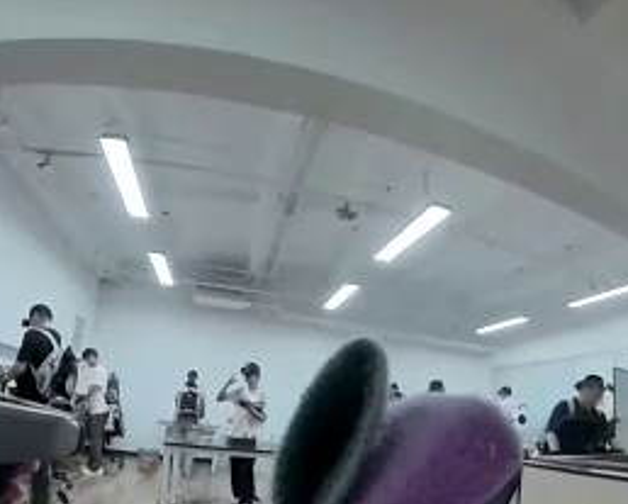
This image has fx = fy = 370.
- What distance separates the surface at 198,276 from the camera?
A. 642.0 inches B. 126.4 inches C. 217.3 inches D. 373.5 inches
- C
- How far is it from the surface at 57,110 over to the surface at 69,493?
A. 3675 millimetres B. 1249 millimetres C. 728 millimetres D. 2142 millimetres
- A
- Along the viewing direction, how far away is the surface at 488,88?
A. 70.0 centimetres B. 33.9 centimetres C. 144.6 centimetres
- C
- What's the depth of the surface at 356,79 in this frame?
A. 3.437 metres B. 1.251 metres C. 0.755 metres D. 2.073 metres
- B
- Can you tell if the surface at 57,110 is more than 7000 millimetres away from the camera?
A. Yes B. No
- B
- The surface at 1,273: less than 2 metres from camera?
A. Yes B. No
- B
